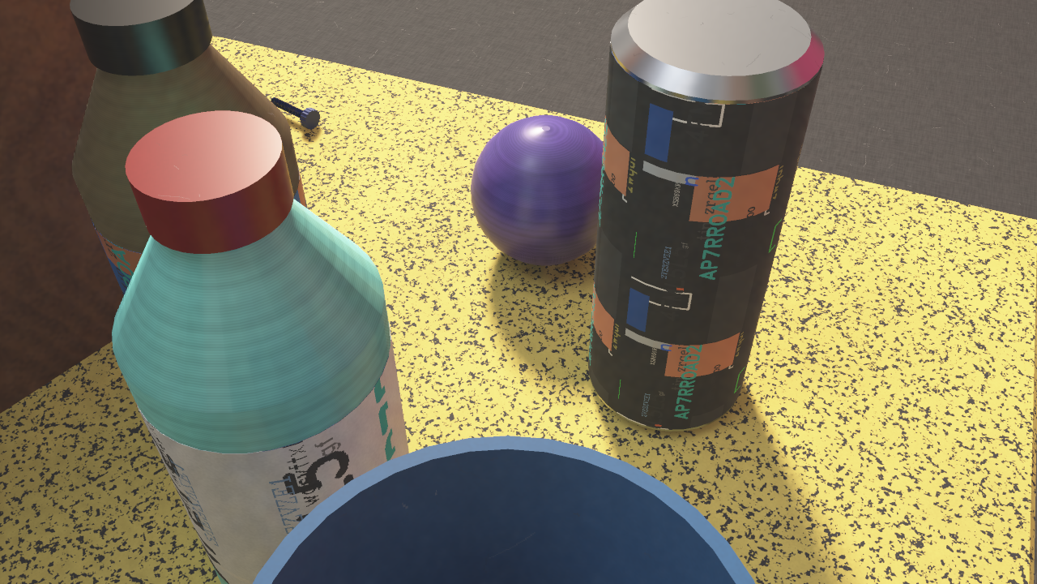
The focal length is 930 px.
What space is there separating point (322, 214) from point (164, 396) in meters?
0.204

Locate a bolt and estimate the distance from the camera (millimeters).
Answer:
(305, 115), 427 millimeters

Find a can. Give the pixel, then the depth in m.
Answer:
[693,199], 0.236 m

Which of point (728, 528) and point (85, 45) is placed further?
point (728, 528)

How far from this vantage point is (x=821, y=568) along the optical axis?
27.3 cm

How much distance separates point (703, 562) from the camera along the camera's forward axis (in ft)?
0.516

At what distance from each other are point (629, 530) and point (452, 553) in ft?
0.122

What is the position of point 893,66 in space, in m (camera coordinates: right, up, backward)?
(0.747, 0.448, -1.851)

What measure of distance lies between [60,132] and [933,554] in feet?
0.963

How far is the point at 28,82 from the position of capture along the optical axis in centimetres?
27.1

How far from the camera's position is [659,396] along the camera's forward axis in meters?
0.292

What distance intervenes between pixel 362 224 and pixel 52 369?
0.419ft

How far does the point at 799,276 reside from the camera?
361mm

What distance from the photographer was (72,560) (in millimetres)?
276

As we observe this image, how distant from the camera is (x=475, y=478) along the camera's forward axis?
6.80 inches

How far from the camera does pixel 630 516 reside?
0.552 feet

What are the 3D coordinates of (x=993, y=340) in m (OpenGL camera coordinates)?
(0.172, -0.017, -0.336)

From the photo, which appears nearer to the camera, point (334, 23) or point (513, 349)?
point (513, 349)

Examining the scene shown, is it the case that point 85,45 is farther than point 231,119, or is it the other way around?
point 85,45
